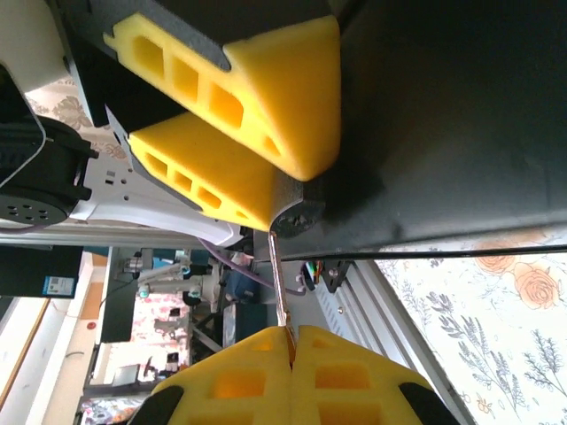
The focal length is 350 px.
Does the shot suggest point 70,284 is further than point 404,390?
Yes

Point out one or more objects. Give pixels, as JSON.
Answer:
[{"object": "key", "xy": [279, 283]}]

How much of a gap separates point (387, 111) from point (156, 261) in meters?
1.406

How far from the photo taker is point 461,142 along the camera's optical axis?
66 mm

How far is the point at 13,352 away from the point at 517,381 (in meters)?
5.260

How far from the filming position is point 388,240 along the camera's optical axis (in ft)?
0.281

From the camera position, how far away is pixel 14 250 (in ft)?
2.753

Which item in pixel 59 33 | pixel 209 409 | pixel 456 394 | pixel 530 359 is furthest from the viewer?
pixel 456 394

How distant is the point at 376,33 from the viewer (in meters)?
0.089

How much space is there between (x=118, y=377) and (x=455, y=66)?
3938 millimetres

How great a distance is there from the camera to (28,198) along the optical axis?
0.297 meters

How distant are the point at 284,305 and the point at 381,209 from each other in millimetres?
35

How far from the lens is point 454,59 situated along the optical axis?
0.222ft

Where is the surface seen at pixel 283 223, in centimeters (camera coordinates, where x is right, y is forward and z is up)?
(-0.1, 10.8, -0.4)

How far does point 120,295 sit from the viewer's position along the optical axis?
1.010m

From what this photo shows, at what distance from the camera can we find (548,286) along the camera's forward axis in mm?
213

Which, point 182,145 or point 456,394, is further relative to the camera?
point 456,394

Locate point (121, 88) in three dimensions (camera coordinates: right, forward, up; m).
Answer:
(-0.060, 0.126, 0.045)
